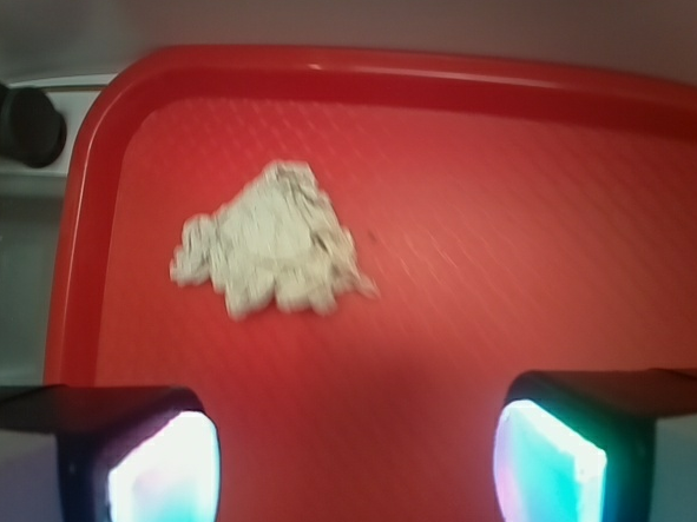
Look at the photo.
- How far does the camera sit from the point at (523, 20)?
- 6.1 inches.
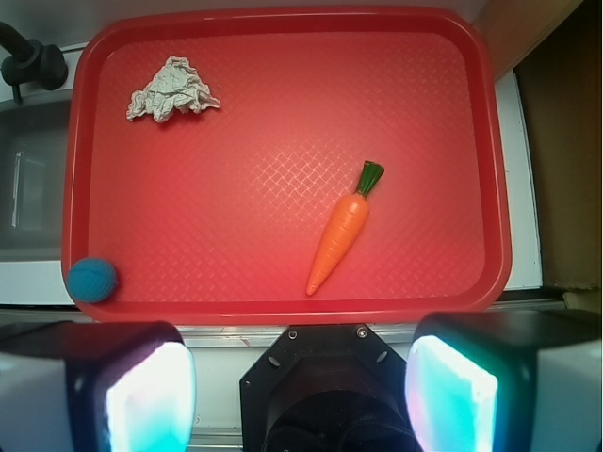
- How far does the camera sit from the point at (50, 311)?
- 11.6 inches.
